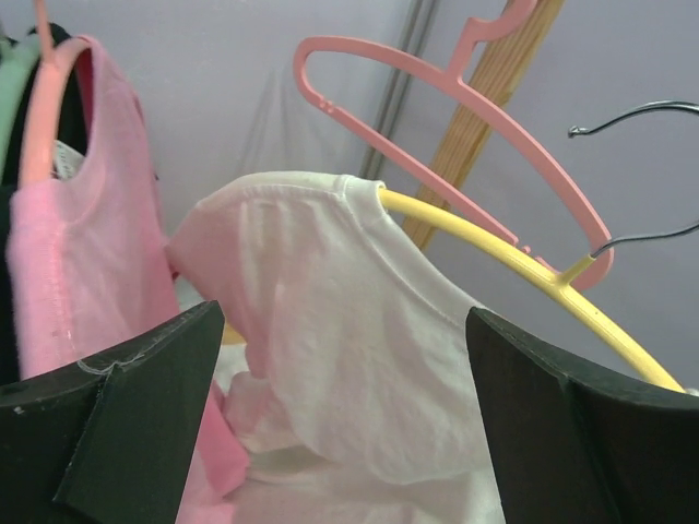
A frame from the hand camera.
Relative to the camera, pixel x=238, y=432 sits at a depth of 0.473 meters.
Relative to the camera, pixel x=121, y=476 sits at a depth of 0.084 meters.
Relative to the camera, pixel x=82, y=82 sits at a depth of 0.265 meters.
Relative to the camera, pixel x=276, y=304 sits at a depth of 0.285 meters.
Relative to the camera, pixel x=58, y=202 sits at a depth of 0.168 meters.
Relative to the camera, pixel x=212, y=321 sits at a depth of 0.139 meters.
